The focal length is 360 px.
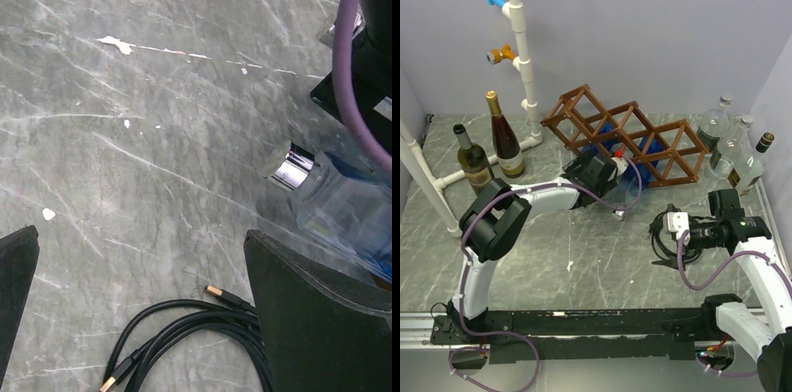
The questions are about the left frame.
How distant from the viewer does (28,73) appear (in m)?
0.295

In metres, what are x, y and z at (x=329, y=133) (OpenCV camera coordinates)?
(0.140, -0.066, 0.394)

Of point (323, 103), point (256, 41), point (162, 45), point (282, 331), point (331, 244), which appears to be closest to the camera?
point (282, 331)

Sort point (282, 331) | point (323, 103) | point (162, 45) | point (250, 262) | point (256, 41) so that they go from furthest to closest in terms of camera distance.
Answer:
point (256, 41), point (162, 45), point (323, 103), point (250, 262), point (282, 331)

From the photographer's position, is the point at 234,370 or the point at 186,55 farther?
the point at 186,55

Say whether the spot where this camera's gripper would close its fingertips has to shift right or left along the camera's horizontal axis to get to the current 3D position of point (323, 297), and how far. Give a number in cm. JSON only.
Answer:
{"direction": "right", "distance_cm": 5.3}

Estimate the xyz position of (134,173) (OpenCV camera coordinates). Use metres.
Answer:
(-0.054, -0.020, 0.307)

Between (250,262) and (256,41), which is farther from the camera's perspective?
(256,41)

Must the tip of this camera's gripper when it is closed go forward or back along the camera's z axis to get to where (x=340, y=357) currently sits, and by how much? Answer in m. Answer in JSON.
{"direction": "back", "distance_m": 0.071}

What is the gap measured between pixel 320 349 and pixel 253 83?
33.0 centimetres

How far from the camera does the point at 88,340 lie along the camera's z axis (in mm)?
261

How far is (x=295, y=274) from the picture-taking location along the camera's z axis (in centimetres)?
10.0

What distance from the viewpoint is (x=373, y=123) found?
29.5 centimetres

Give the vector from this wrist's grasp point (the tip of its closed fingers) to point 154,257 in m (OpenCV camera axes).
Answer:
(-0.011, 0.034, 0.147)

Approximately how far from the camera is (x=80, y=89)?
0.309 m

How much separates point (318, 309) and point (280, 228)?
0.262 m

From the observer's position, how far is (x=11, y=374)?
0.779 ft

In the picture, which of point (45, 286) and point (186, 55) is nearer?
point (45, 286)

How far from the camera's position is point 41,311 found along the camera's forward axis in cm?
25.4

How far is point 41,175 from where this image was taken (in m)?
0.278

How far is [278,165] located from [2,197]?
21.3cm

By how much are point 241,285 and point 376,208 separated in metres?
0.123

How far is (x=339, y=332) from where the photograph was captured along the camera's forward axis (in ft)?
0.252

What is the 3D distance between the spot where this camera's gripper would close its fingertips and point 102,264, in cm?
14.6

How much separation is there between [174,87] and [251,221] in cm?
14.7

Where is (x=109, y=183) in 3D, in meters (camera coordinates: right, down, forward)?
(-0.074, -0.011, 0.297)
